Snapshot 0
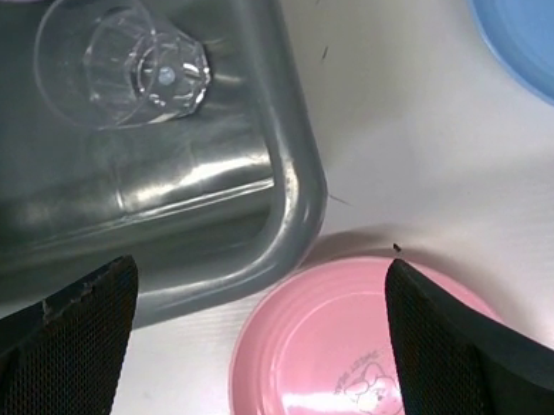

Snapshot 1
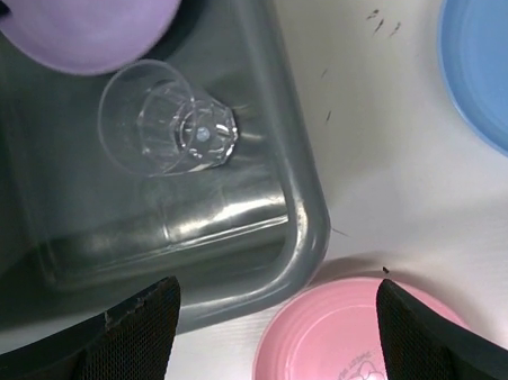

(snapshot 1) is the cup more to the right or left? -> Left
